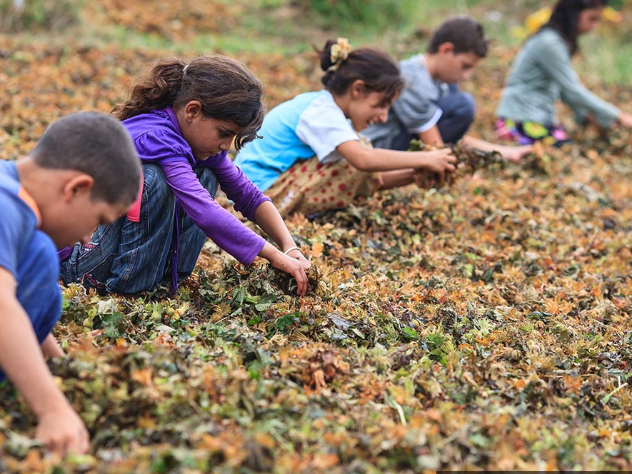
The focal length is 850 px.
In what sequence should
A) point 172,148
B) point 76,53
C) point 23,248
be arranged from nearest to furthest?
1. point 23,248
2. point 172,148
3. point 76,53

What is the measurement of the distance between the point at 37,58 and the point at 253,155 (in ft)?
11.5

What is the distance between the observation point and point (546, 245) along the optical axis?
497 centimetres

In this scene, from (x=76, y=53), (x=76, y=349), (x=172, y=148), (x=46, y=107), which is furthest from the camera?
(x=76, y=53)

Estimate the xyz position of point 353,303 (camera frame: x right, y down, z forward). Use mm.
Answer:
(155, 280, 3571)

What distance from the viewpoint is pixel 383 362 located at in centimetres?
302

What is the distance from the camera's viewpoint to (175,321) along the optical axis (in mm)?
3248

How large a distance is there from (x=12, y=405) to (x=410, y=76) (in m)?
3.92

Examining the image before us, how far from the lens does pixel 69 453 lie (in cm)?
217

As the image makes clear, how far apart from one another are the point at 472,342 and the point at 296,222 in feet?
4.99

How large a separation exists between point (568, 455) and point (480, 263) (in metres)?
2.09

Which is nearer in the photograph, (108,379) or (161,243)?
(108,379)

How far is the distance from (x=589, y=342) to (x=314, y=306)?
1126 mm

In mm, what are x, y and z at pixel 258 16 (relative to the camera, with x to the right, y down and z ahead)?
(-754, -2920, 11107)

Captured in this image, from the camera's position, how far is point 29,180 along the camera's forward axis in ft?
7.58

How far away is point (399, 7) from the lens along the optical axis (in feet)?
36.8

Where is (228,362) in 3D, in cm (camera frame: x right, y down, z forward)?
(-29, 41, 278)

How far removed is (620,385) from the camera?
3.21 m

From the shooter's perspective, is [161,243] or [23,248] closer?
[23,248]

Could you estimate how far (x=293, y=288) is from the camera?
355 centimetres

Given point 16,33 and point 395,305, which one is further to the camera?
point 16,33

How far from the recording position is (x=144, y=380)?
249cm

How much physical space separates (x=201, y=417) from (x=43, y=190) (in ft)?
2.61
